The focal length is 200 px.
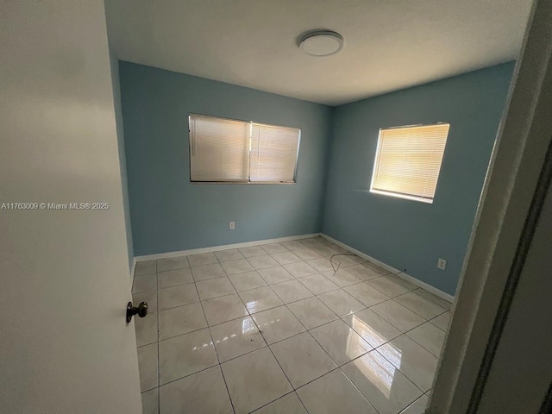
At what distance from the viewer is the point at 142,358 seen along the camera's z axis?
1.41 m

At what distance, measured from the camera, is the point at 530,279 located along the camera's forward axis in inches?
11.4

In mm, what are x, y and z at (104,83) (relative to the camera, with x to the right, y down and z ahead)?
(-501, -362, 587)

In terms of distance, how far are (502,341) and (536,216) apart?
0.66 ft

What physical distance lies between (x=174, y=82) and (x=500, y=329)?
3166 millimetres

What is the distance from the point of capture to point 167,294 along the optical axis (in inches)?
82.1

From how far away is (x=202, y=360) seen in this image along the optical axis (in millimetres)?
1418

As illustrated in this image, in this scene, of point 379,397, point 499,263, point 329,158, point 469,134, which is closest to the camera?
point 499,263

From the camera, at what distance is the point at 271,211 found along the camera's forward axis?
3.47 m

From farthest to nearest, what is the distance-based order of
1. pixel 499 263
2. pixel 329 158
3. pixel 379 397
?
pixel 329 158, pixel 379 397, pixel 499 263

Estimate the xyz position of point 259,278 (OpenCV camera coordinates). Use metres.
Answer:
(-0.21, 0.88, 2.49)

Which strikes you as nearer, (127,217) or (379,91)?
(127,217)

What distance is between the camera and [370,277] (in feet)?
8.73

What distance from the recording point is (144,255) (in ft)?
8.85

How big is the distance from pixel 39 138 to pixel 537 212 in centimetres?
74

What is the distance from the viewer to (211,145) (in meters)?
2.82

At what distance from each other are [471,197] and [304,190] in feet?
7.30

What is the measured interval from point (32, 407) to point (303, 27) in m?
2.16

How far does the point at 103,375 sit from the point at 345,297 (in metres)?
2.17

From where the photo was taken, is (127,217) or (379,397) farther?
(127,217)

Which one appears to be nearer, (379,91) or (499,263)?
(499,263)

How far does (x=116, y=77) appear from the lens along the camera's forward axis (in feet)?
6.80

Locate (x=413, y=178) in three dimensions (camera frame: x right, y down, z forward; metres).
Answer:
(1.76, -0.36, 2.57)
